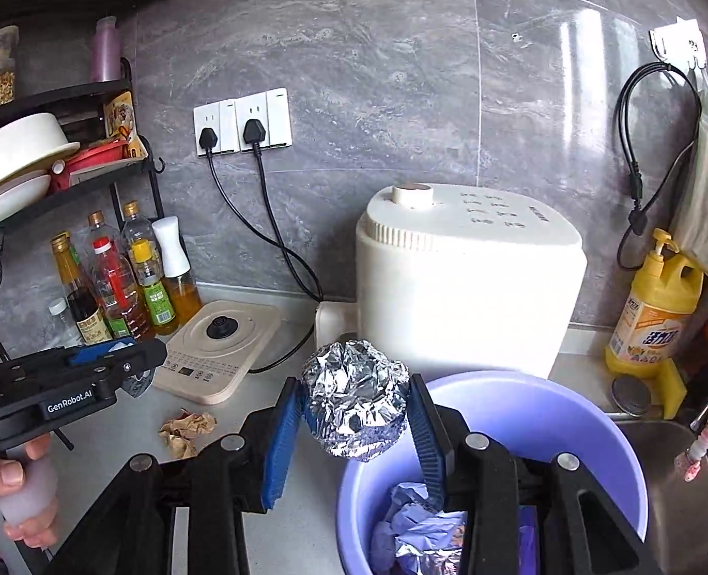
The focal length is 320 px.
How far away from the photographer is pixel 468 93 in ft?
1.071

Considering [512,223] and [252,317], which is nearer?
[512,223]

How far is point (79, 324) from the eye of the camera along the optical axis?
399mm

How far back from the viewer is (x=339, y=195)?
441 millimetres

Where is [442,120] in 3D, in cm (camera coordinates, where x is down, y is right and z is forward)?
(-21.4, 11.2, 35.5)

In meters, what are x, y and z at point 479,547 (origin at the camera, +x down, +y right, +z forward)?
(0.045, 0.022, 0.038)

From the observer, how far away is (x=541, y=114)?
0.310 metres

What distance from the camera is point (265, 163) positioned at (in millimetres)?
443

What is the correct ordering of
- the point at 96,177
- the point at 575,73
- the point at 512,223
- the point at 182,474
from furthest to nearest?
the point at 96,177 → the point at 575,73 → the point at 512,223 → the point at 182,474

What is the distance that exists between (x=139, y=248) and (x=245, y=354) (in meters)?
0.266

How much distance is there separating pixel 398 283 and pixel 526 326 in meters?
0.103

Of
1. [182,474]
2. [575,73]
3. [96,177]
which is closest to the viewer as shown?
[182,474]

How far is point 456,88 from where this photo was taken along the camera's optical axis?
0.329 m

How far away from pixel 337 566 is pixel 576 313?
1.585ft

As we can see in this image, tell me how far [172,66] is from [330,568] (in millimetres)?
728

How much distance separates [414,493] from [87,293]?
57.5 centimetres

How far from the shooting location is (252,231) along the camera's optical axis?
1.600 feet

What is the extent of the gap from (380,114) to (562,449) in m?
0.416

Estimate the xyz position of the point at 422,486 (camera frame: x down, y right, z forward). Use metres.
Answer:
(0.150, 0.053, 0.202)

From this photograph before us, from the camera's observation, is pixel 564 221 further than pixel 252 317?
No

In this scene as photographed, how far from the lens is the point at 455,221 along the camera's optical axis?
0.225m

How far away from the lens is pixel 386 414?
0.338 ft

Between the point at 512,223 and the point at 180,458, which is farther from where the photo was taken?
the point at 180,458
